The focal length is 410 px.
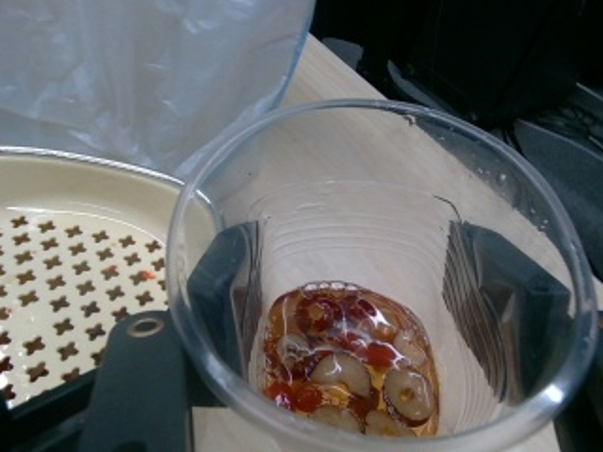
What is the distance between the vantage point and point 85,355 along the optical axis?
0.160m

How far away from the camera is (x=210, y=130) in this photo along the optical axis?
26.0cm

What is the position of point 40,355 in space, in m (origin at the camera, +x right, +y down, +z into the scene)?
(-0.098, 0.049, 0.157)

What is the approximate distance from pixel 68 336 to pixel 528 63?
64.62 inches

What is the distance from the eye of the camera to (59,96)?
217 mm

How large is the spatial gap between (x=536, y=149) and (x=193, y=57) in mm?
1746

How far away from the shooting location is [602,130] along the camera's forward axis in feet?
5.921

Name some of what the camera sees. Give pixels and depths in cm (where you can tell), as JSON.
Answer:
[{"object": "cream strainer pot", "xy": [23, 274], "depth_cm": 17.8}, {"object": "clear plastic cup", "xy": [387, 142]}]

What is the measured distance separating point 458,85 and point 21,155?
5.598 ft

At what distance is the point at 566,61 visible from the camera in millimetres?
1559

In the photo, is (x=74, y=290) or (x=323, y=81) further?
(x=323, y=81)

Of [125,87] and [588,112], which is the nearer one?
[125,87]

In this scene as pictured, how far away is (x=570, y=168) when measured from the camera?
5.171ft

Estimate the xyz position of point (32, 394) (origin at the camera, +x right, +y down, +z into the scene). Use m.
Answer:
(-0.095, 0.060, 0.148)

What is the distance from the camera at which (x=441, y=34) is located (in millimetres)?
1561

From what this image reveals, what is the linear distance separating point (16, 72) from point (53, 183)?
0.063m

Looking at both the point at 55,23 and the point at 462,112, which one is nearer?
the point at 55,23

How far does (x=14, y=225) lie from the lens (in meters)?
0.195
